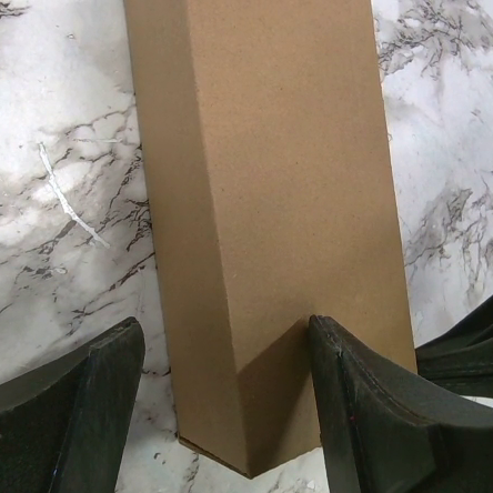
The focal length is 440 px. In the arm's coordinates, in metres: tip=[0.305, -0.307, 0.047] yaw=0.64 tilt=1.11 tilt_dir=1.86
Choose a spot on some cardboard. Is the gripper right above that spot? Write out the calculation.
Cardboard: pixel (260, 99)
Going straight down, the gripper lands at: (225, 326)
Gap right in the image ≈ 0.001 m
Gap up in the image ≈ 0.074 m
Image right, in the arm's axes = (cos(yaw), sin(yaw)) = (cos(0.64), sin(0.64)) = (0.802, 0.597)
Image up, in the arm's axes = (-sin(yaw), cos(yaw)) = (-0.597, 0.802)
Move = gap right · image right + gap up · image up = 0.001 · (0.802, 0.597) + 0.074 · (-0.597, 0.802) = (-0.043, 0.060) m
New position = tip + move = (0.305, -0.307) + (-0.043, 0.060) = (0.262, -0.247) m
Distance to move = √((-0.043)² + 0.060²) = 0.074 m
Lined up (within 0.02 m)? 0.074 ≥ 0.02, so no
